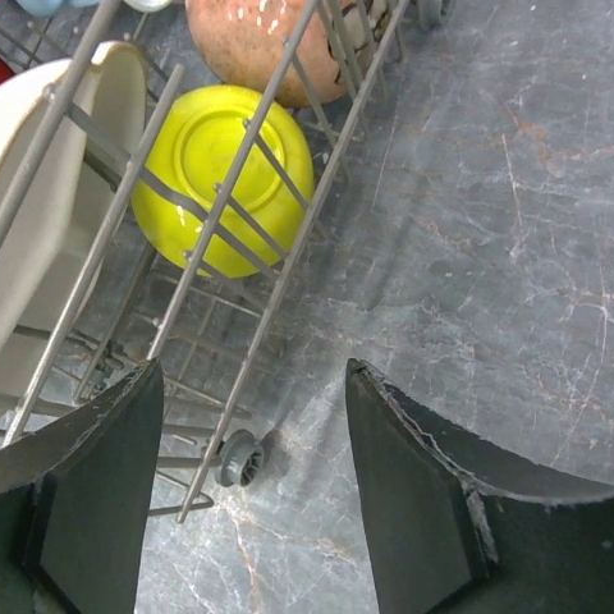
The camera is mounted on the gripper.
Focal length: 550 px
How deep is the lime-green bowl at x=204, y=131 relative to the fingertips, in the gripper's pointing direction?
Answer: About 17.3 cm
What lateral correction lines the TCP up with the lime-green bowl?
Answer: 2.8 cm to the left
